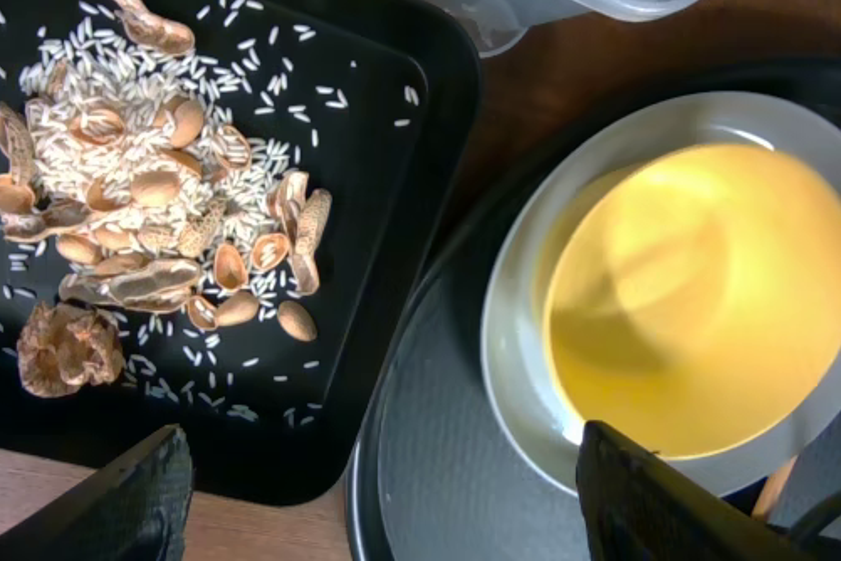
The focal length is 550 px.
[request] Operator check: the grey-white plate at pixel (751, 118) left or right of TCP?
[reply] right
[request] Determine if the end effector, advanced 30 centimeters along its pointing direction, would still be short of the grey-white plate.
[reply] nope
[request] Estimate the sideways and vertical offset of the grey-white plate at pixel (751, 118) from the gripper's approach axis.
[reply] 14.6 centimeters to the right, then 2.8 centimeters up
